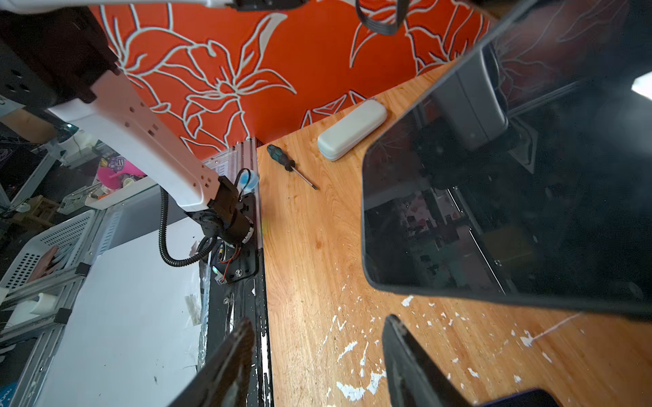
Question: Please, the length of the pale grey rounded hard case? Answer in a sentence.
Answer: It measures roughly 18.2 cm.

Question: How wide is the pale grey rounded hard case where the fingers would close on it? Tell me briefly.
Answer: Around 6.9 cm across.

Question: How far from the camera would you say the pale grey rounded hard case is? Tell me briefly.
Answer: Somewhere near 52.4 cm.

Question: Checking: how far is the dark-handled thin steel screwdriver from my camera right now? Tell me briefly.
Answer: About 56.7 cm.

